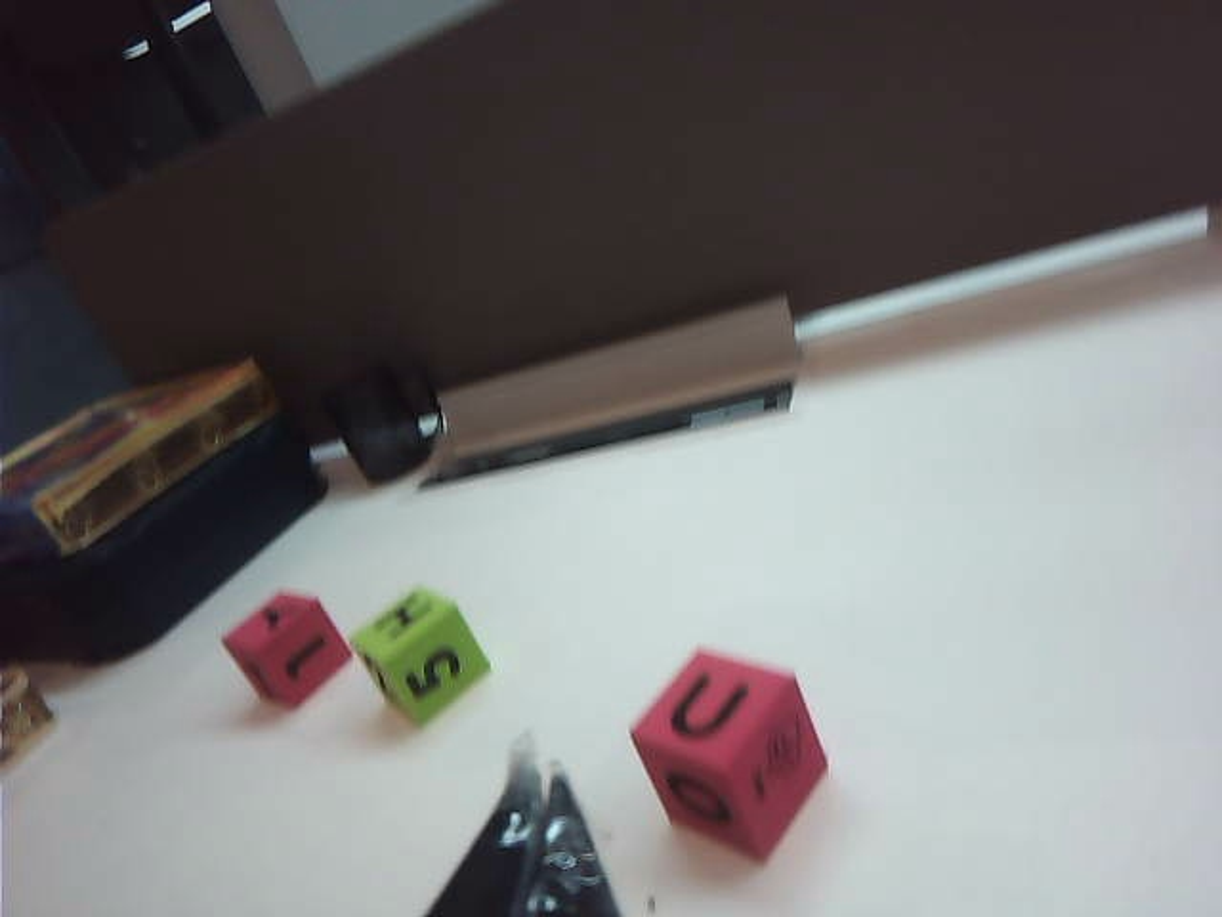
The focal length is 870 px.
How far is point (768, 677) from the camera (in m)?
0.349
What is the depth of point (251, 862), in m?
0.452
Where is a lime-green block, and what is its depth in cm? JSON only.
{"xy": [422, 654], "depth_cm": 49.2}
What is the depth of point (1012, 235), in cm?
67.6
